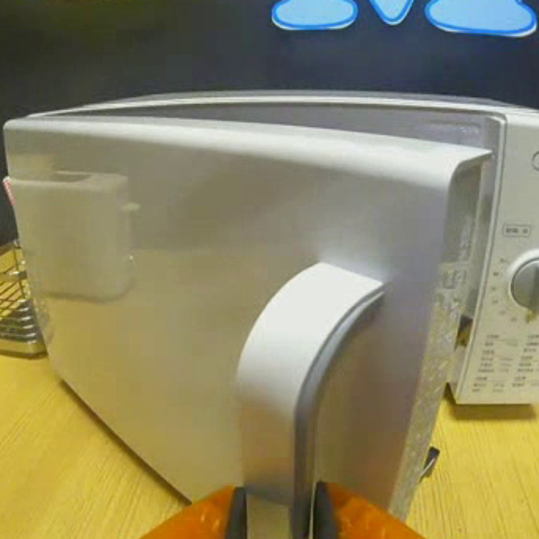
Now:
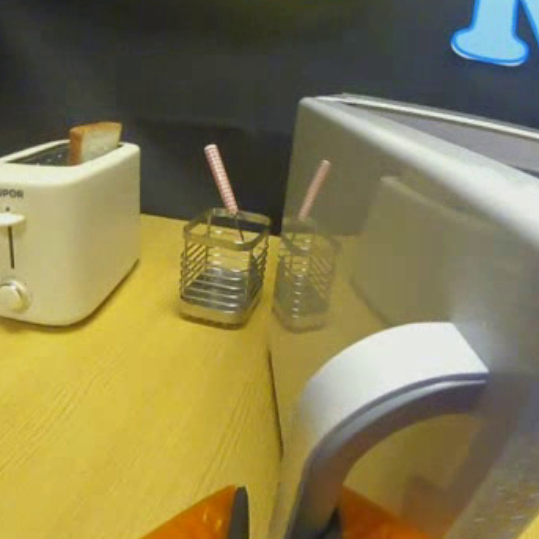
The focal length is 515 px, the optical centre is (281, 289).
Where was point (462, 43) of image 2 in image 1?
[283, 14]
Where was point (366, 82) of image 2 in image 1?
[190, 77]
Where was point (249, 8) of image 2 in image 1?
[73, 25]
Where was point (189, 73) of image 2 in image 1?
[25, 101]
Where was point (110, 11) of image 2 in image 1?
out of view
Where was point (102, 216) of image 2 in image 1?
out of view
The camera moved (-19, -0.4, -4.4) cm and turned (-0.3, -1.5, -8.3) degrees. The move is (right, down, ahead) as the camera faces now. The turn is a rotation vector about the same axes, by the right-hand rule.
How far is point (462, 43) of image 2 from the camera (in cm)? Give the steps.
Same point in image 1: (283, 14)
Lens distortion: too large to triangulate
Depth by eye ≈ 64.8 cm
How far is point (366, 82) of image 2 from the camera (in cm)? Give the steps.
Same point in image 1: (190, 77)
Lens distortion: too large to triangulate
Depth by eye ≈ 71.1 cm
